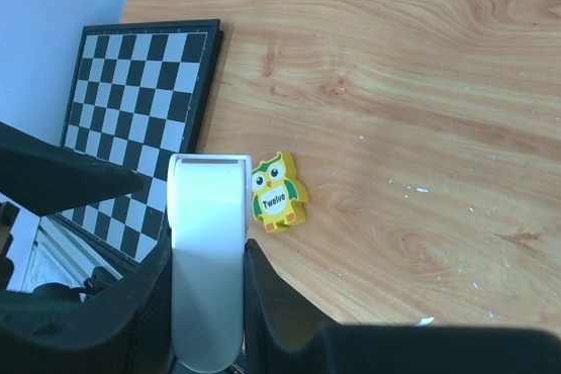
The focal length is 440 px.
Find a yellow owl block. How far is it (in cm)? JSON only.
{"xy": [281, 197], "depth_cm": 40.9}
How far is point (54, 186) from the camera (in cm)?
20.3
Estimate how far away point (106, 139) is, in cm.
61.9
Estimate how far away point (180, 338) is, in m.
0.13
